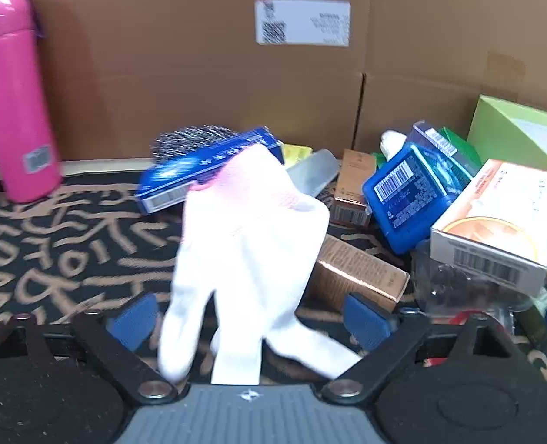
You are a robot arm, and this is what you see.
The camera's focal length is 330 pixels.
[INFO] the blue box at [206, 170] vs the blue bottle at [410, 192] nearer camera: The blue bottle.
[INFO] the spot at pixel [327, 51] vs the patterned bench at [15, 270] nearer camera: The patterned bench at [15, 270].
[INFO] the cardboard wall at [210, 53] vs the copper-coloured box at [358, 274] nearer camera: The copper-coloured box.
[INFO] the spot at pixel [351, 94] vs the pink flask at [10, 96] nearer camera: The pink flask at [10, 96].
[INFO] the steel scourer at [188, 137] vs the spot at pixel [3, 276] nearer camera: The spot at pixel [3, 276].
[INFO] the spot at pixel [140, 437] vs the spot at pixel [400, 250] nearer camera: The spot at pixel [140, 437].
